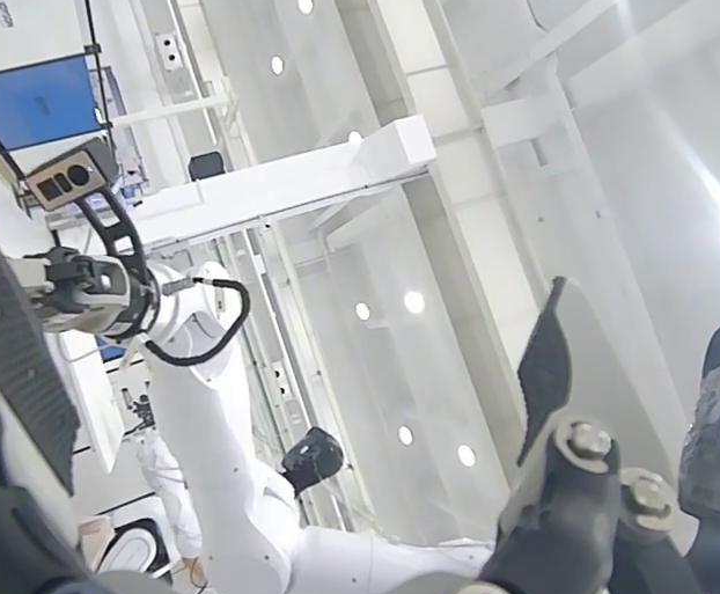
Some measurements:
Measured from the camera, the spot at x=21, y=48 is 326.5 centimeters away.
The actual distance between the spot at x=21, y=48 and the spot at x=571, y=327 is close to 423.3 centimeters.
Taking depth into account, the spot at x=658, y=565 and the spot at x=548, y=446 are 2.1 centimeters apart.
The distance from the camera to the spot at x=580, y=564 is 7.1 centimeters.
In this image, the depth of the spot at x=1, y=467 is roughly 7.1 centimeters.
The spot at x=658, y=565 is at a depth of 8.2 centimeters.
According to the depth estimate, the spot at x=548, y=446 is 8.6 centimeters from the camera.
